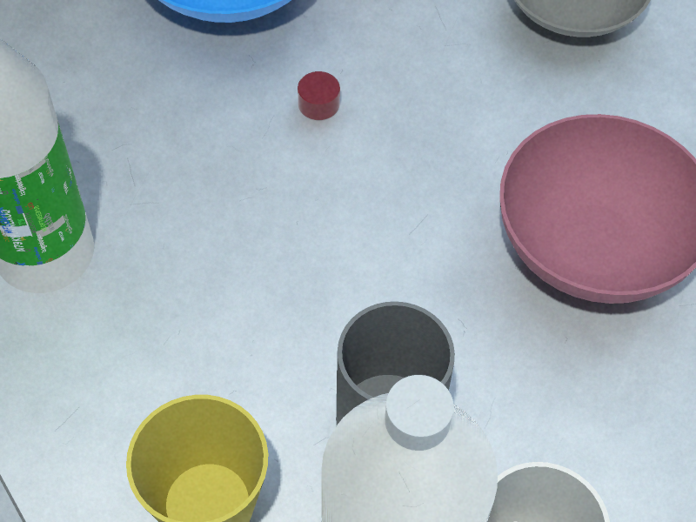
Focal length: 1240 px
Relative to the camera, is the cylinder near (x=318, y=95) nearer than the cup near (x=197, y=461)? no
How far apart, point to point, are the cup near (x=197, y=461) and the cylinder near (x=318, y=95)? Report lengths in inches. 12.7 inches
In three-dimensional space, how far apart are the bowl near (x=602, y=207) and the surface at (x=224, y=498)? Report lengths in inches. 14.8 inches
